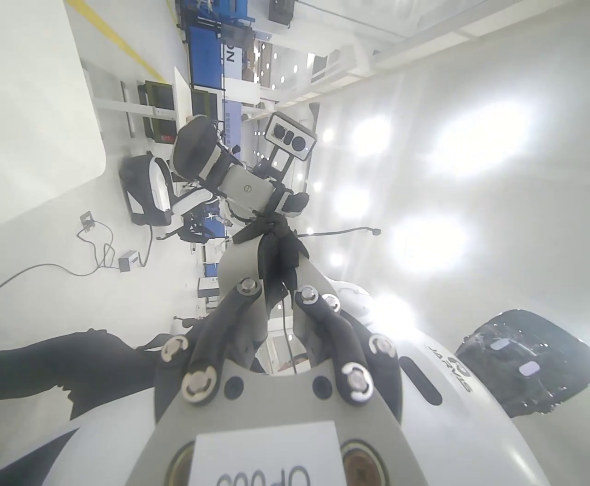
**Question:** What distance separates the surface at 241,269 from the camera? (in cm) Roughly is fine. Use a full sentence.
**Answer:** From the lens, the surface at 241,269 is about 11 centimetres away.

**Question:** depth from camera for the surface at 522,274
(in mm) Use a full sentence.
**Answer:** In camera coordinates, the surface at 522,274 has a depth of 2833 millimetres.

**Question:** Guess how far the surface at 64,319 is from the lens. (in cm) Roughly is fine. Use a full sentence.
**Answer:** The distance from the camera to the surface at 64,319 is 120 centimetres.

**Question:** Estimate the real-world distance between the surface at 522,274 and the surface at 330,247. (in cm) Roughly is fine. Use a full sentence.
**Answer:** The vector from the surface at 522,274 to the surface at 330,247 has a length of 350 centimetres.

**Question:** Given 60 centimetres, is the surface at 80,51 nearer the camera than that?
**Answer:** no

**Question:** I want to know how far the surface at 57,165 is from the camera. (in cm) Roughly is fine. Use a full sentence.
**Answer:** The distance from the camera to the surface at 57,165 is 32 centimetres.

